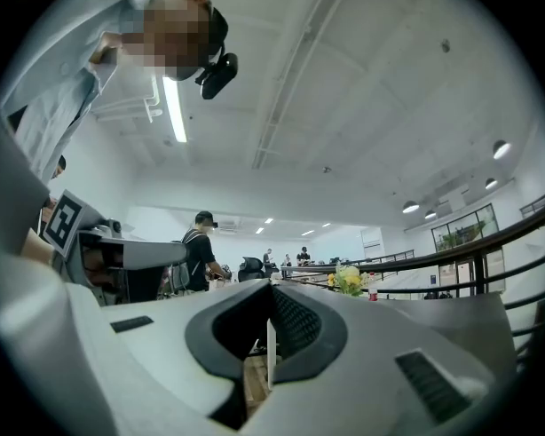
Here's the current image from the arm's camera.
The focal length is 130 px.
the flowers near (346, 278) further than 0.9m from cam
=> No.
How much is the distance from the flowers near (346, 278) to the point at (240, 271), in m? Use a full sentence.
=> As the crow flies, the flowers near (346, 278) to the point at (240, 271) is 0.98m.
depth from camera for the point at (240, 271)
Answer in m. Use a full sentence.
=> The point at (240, 271) sits 1.24m from the camera.
